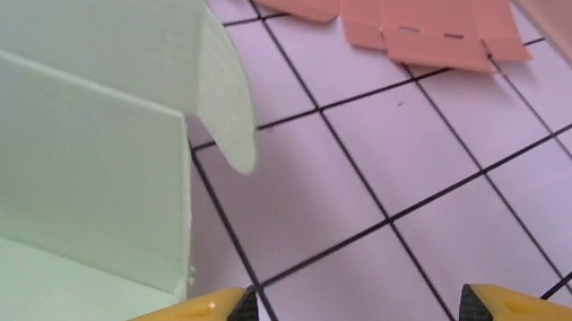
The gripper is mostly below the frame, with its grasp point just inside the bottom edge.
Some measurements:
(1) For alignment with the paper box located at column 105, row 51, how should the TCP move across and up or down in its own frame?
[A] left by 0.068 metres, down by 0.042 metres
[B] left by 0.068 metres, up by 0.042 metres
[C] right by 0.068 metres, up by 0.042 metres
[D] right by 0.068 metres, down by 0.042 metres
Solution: [B] left by 0.068 metres, up by 0.042 metres
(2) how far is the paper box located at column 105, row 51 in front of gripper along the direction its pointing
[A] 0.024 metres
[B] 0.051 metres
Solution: [B] 0.051 metres
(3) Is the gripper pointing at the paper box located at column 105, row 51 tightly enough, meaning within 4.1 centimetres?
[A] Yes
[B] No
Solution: [B] No
